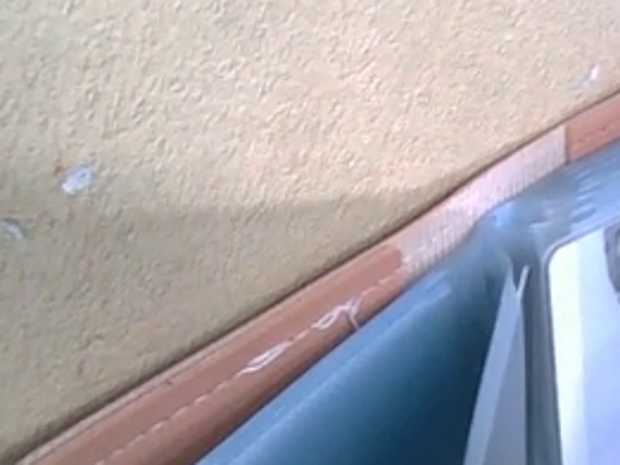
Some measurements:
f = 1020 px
- How far from the camera would you say the spot at pixel (x=592, y=84) is? Round it. Tell me briefly.
- In camera coordinates, the spot at pixel (x=592, y=84) has a depth of 17 cm.
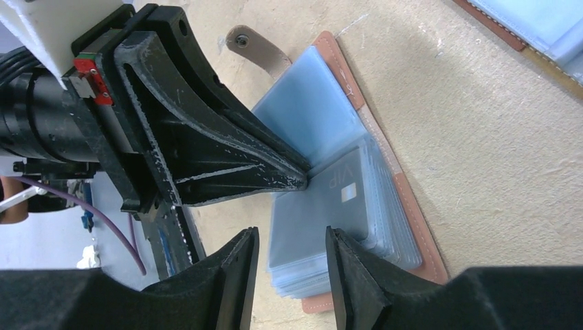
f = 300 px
- How far from the camera would you say the spot at pixel (x=381, y=210) is? Round it. Tell me briefly.
- In camera coordinates, the spot at pixel (x=381, y=210) has a depth of 14 cm.
